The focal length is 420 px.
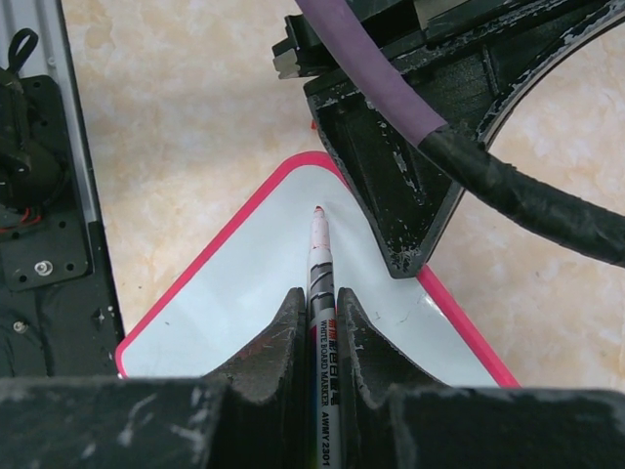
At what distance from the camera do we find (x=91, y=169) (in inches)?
16.26

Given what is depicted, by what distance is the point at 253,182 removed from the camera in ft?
1.365

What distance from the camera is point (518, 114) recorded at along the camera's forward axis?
44.0 centimetres

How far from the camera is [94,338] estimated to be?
384 mm

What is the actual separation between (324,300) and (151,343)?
217mm

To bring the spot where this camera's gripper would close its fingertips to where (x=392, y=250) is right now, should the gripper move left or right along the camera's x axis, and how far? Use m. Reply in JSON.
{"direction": "right", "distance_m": 0.028}

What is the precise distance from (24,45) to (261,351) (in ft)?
1.530

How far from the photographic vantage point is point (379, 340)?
0.095 m

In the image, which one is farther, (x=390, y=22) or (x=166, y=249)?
(x=166, y=249)

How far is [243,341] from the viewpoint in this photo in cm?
25.2

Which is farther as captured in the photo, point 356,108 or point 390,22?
point 356,108

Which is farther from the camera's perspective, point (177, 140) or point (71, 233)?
point (177, 140)

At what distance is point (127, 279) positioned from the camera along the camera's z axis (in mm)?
396

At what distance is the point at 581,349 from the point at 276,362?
42.7cm

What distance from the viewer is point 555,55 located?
109 millimetres

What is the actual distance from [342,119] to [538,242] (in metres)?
0.346

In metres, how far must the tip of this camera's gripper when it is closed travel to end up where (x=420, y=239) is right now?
0.044

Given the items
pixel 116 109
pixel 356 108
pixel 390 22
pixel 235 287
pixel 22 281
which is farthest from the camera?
pixel 116 109

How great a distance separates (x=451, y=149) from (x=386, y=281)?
11.2cm

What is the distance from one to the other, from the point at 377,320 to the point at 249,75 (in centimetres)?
33.0

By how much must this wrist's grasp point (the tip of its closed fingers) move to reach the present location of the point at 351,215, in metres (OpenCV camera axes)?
(0.013, -0.030, 0.047)

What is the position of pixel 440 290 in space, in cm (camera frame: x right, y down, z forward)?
(5.4, 2.4, 17.5)

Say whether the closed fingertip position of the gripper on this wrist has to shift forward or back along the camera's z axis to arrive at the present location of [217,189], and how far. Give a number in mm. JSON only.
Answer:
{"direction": "forward", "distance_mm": 265}

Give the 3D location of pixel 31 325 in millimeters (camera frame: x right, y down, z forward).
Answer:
(-245, 80, 380)

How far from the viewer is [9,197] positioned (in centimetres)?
34.7

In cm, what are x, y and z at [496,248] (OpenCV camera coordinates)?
(18.5, 1.4, 41.3)

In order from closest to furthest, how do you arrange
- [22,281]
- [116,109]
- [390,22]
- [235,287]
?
[390,22] < [235,287] < [22,281] < [116,109]
